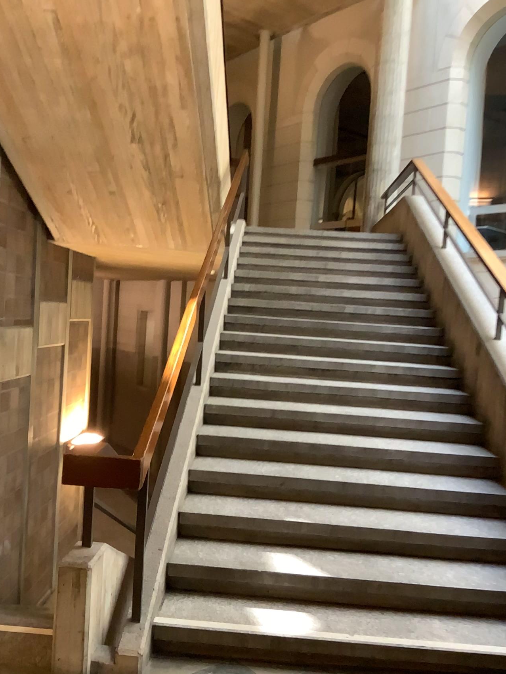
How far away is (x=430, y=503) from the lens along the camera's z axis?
3.74m

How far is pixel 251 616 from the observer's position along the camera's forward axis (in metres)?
2.96

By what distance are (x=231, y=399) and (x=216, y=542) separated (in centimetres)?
130

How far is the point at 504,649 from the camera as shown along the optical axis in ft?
9.15

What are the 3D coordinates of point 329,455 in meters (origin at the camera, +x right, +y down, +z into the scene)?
(0.48, 0.76, 4.04)

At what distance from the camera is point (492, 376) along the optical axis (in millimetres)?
4253

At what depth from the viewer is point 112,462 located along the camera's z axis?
2.54 metres

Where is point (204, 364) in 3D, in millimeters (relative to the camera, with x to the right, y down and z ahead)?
(-323, 182, 4208)

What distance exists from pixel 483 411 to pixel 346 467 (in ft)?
3.63

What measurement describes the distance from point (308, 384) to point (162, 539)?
1.88 metres

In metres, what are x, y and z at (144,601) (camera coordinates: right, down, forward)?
(-0.51, 1.24, 2.96)

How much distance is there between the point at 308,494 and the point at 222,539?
1.99ft

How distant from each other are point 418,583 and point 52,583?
1766 mm

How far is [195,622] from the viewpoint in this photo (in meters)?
2.87

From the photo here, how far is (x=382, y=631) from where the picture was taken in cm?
290

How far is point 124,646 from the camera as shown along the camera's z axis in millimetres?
2793

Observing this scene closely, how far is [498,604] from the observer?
3137mm

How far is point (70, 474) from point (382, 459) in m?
2.14
